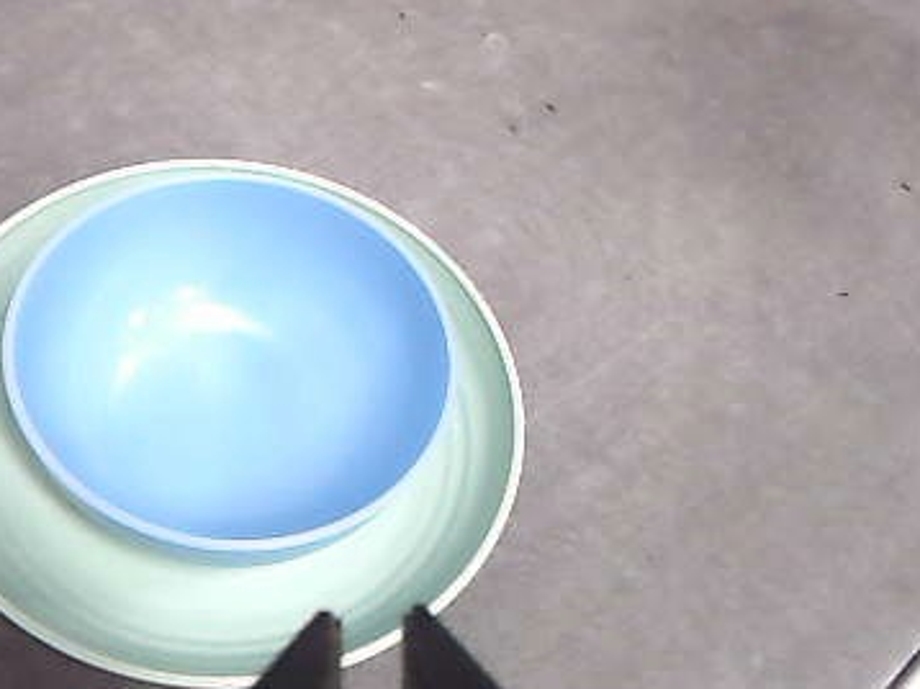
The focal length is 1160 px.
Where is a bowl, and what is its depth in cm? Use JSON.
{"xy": [230, 361], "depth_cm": 40.7}
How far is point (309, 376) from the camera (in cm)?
40.4
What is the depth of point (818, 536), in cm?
42.0
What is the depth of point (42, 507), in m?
0.359
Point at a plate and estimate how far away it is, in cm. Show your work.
Position in the image: (471, 492)
Endpoints: (212, 163), (212, 687)
Size in the image = 687 - 163 = 524 px
Physical size ≈ 17.1 cm
Depth = focal length * physical size / size in the image = 1160 * 17.1 / 524 = 37.9 cm
